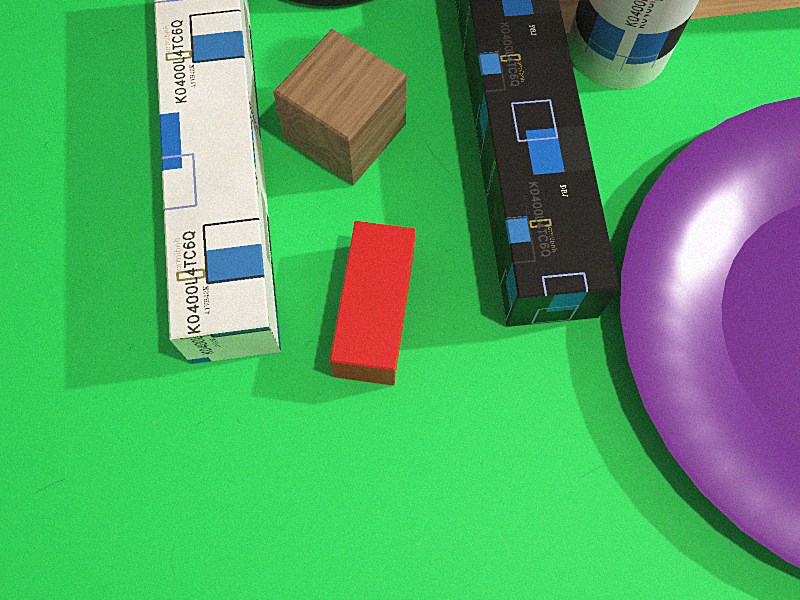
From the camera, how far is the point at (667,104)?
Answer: 41.0 cm
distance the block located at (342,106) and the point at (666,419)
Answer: 19.5 cm
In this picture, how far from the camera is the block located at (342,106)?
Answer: 35.8 cm
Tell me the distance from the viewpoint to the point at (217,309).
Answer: 33.0 cm
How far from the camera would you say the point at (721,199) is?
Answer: 37.9 cm
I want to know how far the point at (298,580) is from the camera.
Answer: 33.1 cm
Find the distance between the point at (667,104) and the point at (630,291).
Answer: 11.5 cm
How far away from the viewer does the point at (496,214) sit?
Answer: 36.5 cm
